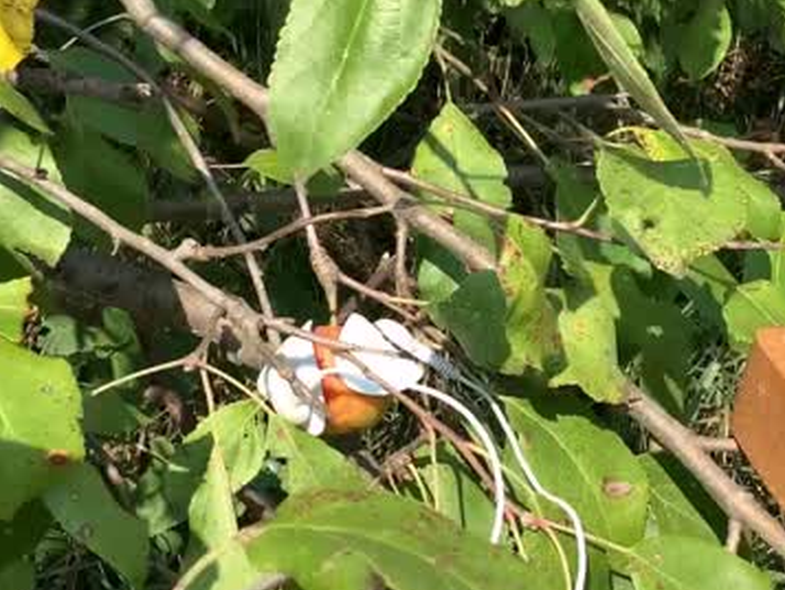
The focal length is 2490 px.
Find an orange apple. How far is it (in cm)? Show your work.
Pixel: (344, 395)
Edges: (317, 329), (359, 430)
Size in the image = √((359 - 317)² + (430 - 329)²) = 109 px
True size ≈ 3.6 cm
Distance from the camera = focal length × true size / size in the image = 2490 × 3.6 / 109 = 82.2 cm
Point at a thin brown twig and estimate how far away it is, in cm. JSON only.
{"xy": [93, 216], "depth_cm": 79.4}
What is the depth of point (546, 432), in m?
0.839
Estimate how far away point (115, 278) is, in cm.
94.8
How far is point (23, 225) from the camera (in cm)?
81.9
